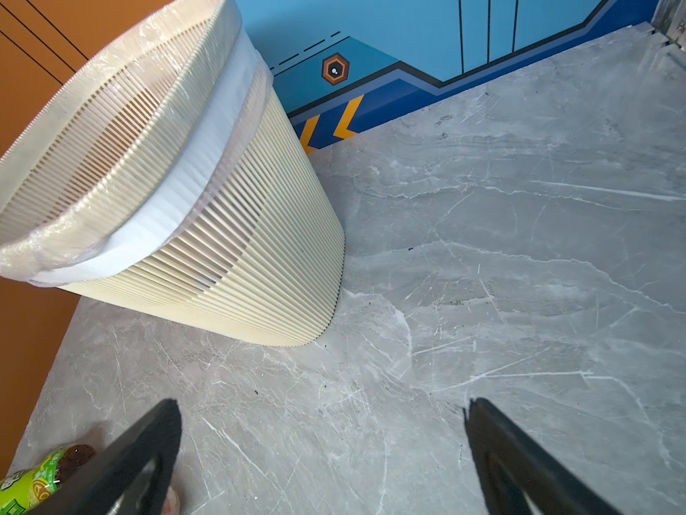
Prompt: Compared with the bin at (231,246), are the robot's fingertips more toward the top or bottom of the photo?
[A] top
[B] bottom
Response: B

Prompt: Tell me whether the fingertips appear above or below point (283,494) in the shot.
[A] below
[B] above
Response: B

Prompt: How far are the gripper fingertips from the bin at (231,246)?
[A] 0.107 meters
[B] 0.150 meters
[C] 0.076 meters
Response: B

